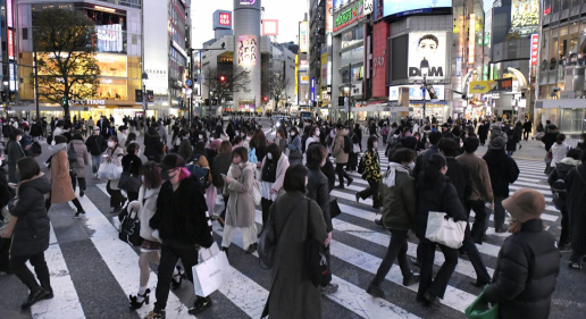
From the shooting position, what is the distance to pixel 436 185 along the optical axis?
455cm

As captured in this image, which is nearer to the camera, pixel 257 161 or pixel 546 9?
pixel 257 161

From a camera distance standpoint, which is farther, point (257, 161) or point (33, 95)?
point (33, 95)

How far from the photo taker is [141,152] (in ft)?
71.3

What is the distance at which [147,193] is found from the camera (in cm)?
440

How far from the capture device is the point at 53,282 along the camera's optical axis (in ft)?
17.4

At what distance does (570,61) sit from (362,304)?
33.3 m

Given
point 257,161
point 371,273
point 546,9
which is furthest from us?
point 546,9

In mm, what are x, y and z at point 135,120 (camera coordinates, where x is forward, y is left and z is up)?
(43154, 16295, 4001)

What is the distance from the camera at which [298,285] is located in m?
3.54

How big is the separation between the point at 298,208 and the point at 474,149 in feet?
12.5

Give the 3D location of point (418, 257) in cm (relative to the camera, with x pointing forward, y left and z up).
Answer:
(562, -162, -126)

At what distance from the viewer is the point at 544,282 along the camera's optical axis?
9.50 feet

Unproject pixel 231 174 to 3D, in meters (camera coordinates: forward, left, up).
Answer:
(6.16, 0.90, -0.21)

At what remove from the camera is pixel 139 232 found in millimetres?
4485

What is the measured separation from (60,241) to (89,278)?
2.00m

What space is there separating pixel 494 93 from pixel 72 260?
61.3 m

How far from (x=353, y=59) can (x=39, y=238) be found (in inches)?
2753

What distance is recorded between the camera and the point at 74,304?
471cm

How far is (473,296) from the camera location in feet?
17.0

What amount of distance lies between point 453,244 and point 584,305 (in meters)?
1.87

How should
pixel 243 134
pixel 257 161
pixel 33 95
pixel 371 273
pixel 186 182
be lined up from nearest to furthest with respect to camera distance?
pixel 186 182 < pixel 371 273 < pixel 257 161 < pixel 243 134 < pixel 33 95

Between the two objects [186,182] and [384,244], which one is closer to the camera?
[186,182]
